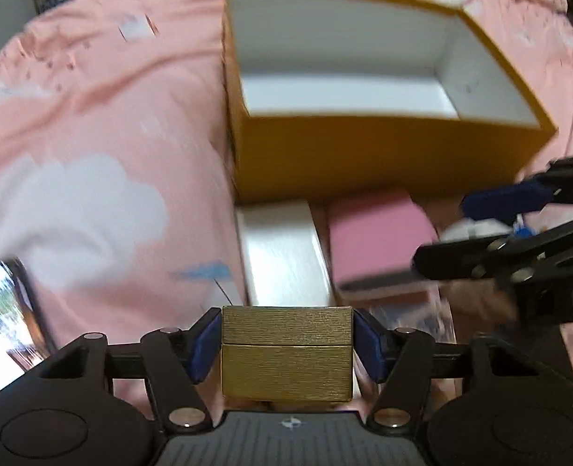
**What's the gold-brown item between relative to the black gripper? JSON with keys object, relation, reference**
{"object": "gold-brown item", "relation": "between", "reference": "black gripper fingers"}

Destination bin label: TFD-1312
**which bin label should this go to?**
Bin TFD-1312

**Estimate depth: the small gold box located at <286, 352>.**
I'd say 5.1 inches.

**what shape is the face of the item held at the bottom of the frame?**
It's roughly rectangular.

**What's the distance from my viewpoint to the spot at <431, 125>?**
Looks like 8.4 inches.

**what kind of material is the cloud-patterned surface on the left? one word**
Fabric

**What's the distance between the small gold box located at <286, 352> and the open orange box located at <383, 144>?**
Somewhere around 6.3 inches.

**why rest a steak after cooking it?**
So it keeps more of its juices

